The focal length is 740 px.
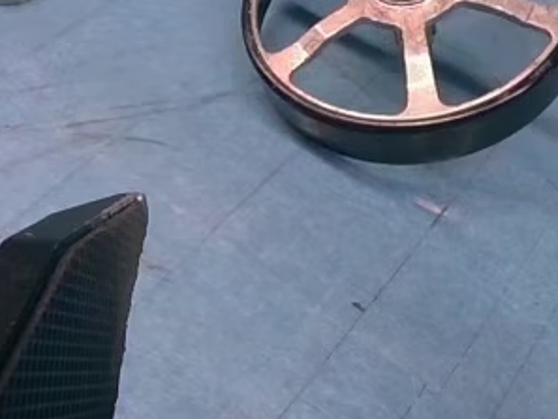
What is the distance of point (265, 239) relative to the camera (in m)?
0.168

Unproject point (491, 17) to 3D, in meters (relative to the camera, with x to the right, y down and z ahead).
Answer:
(0.061, -0.055, 0.207)

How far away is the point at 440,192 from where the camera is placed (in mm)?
176

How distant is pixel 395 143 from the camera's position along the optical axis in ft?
0.548

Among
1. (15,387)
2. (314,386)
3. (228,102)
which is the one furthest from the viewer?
(228,102)

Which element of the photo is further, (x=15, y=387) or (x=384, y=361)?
(x=384, y=361)

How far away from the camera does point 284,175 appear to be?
0.584 ft

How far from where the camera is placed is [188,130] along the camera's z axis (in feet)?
0.607

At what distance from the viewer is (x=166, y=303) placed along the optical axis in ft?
0.524

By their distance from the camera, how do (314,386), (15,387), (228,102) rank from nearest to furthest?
(15,387) → (314,386) → (228,102)

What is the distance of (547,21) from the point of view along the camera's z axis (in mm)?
164

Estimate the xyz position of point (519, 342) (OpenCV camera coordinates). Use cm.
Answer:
(5.0, 2.8, 15.6)

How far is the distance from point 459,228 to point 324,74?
0.177ft

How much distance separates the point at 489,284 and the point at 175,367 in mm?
69

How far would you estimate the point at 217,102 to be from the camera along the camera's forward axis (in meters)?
0.190

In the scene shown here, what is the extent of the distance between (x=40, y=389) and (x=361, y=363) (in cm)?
9.1

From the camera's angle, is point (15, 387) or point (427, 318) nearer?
point (15, 387)

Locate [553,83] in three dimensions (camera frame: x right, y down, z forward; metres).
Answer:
(0.063, -0.029, 0.166)

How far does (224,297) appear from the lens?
16.0 cm

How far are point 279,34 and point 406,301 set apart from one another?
0.083m

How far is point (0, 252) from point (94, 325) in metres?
0.014
